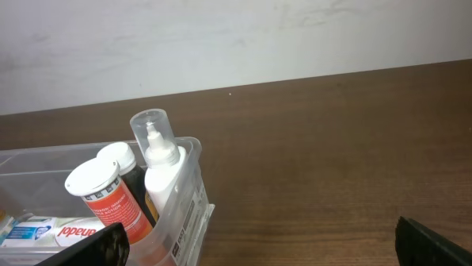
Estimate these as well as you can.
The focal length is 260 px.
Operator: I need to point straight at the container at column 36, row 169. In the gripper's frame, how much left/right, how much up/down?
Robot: 26.4 cm left, 8.8 cm down.
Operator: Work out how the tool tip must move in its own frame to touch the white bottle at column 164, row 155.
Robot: 7.2 cm left, 2.7 cm down, 11.6 cm forward.
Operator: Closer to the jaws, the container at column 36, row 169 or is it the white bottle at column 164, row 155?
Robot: The white bottle.
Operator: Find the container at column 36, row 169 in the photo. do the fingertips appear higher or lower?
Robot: Lower.
